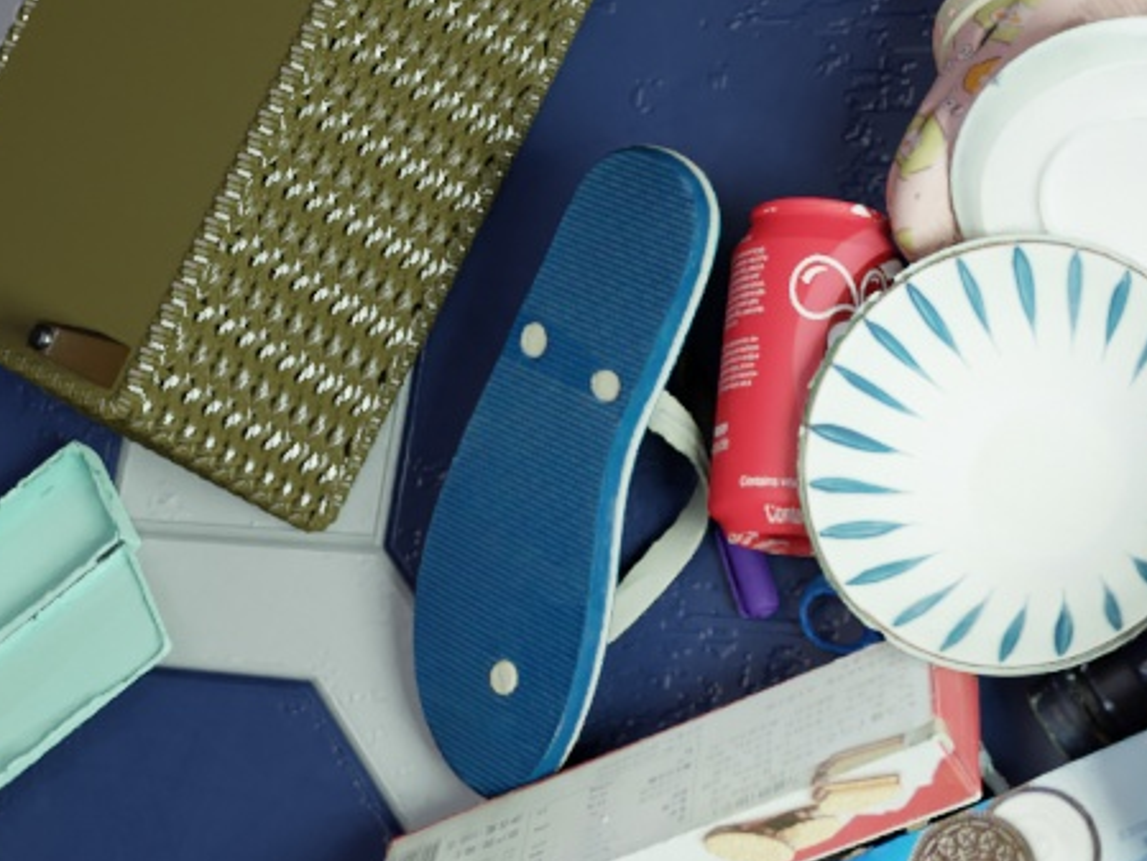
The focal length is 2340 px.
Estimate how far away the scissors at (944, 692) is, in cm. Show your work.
Edges: (805, 583), (935, 808)
Actual size parallel to the image plane ≈ 10.9 cm
Apparent size = √((935 - 805)² + (808 - 583)²) = 260 px
Distance from the camera = focal length · actual size / apparent size = 2340 · 10.9 / 260 = 98.1 cm
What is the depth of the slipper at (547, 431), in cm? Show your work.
Edges: (712, 187), (448, 765)
Actual size parallel to the image plane ≈ 28.1 cm
Apparent size = √((712 - 448)² + (765 - 187)²) = 635 px
Distance from the camera = focal length · actual size / apparent size = 2340 · 28.1 / 635 = 103.5 cm
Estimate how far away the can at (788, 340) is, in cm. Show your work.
Edges: (831, 198), (730, 542)
Actual size parallel to the image plane ≈ 15.3 cm
Apparent size = √((831 - 730)² + (542 - 198)²) = 359 px
Distance from the camera = focal length · actual size / apparent size = 2340 · 15.3 / 359 = 99.7 cm
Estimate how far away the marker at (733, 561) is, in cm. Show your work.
Edges: (684, 362), (764, 622)
Actual size parallel to the image plane ≈ 12.0 cm
Apparent size = √((764 - 684)² + (622 - 362)²) = 272 px
Distance from the camera = focal length · actual size / apparent size = 2340 · 12.0 / 272 = 103.2 cm
